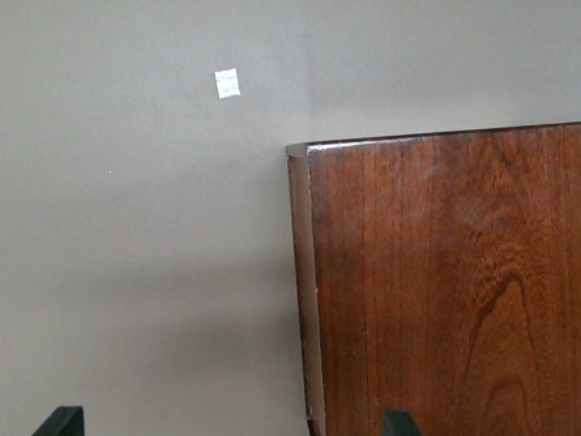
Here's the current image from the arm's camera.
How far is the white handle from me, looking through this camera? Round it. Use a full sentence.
I'd need a view that shows the white handle, and this one doesn't.
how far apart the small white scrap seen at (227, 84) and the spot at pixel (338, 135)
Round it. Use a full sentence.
The direct distance between the small white scrap seen at (227, 84) and the spot at pixel (338, 135) works out to 0.14 metres.
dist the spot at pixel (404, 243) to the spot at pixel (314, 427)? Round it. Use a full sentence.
The distance of the spot at pixel (404, 243) from the spot at pixel (314, 427) is about 0.26 metres.
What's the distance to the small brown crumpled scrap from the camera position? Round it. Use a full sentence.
This photo doesn't show any small brown crumpled scrap.
